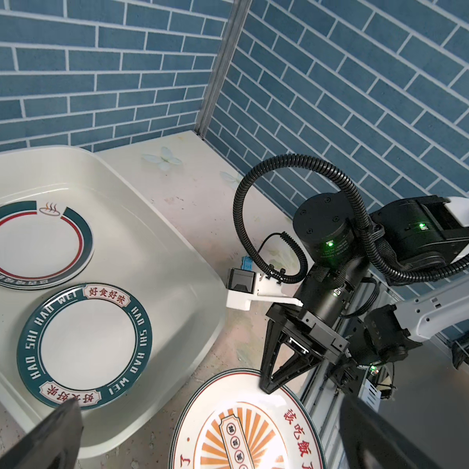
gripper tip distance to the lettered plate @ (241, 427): 25.2 centimeters
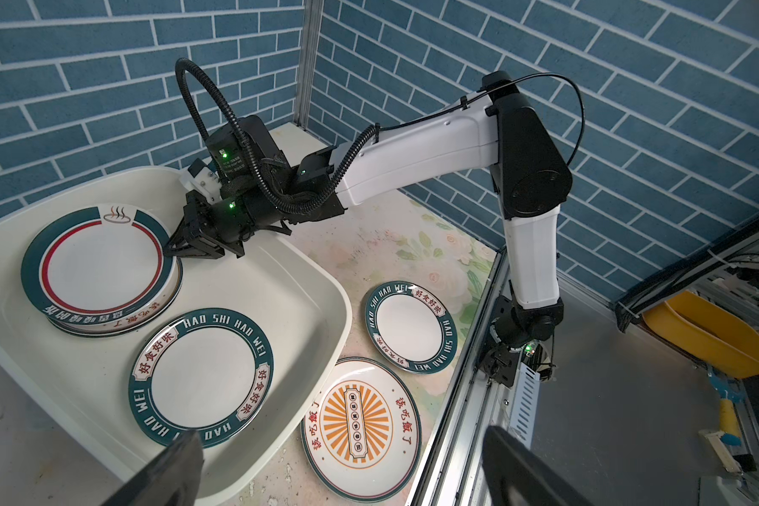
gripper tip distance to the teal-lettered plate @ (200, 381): 36.4 centimeters
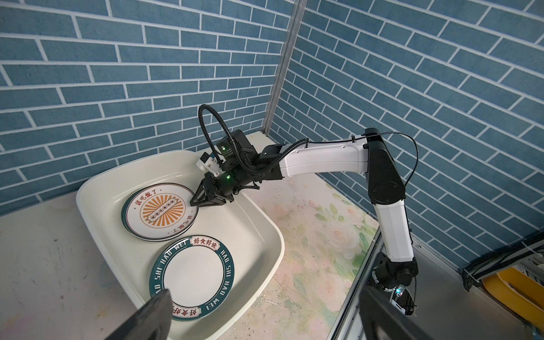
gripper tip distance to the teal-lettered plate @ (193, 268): 41.9 centimeters
